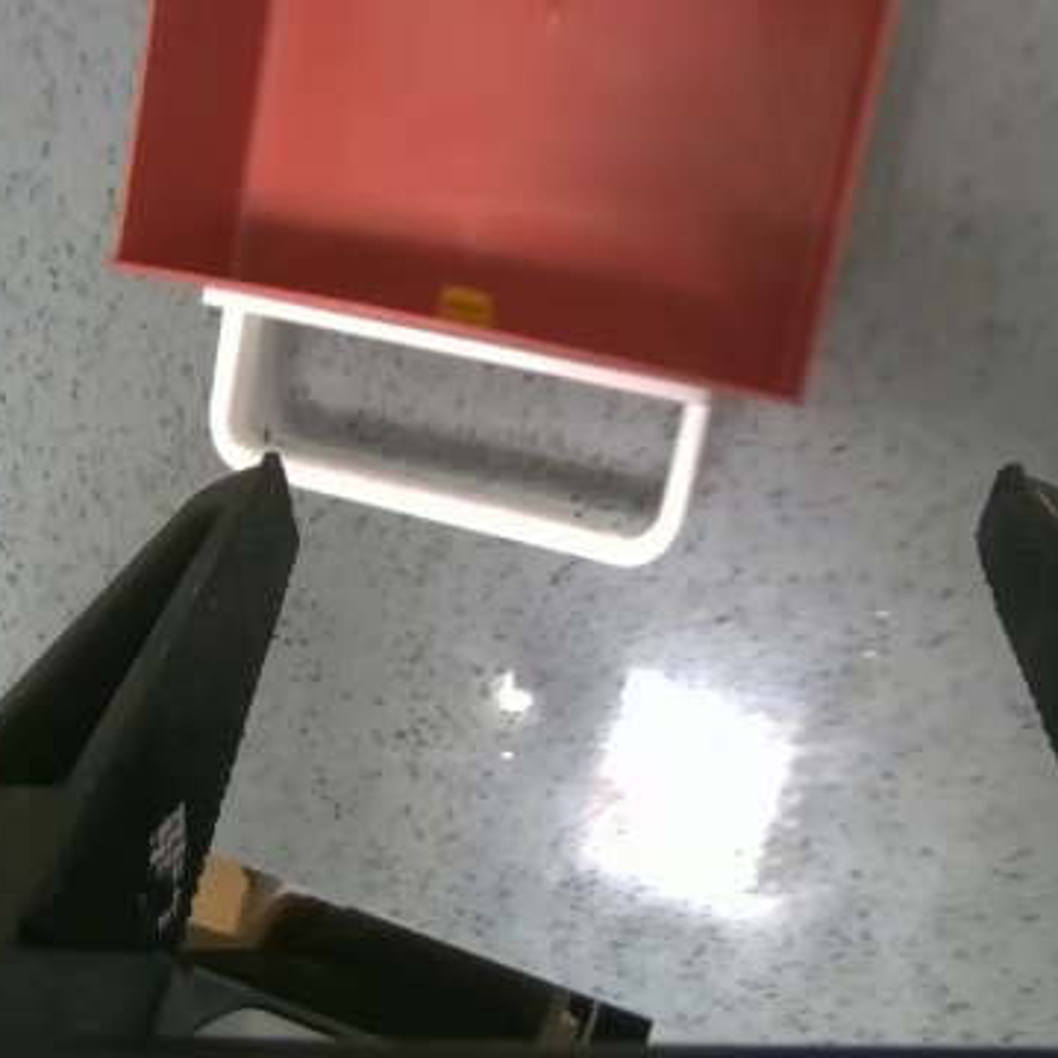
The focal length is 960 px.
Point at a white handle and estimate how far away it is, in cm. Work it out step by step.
Pixel: (345, 474)
Edge pixels: (215, 378), (691, 484)
Apparent span = √((691 - 215)² + (484 - 378)²) = 488 px
Physical span ≈ 14.9 cm
Depth = focal length × physical span / apparent span = 960 × 14.9 / 488 = 29.3 cm
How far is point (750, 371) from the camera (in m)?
0.296
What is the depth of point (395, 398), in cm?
32.3
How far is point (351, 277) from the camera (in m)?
0.317
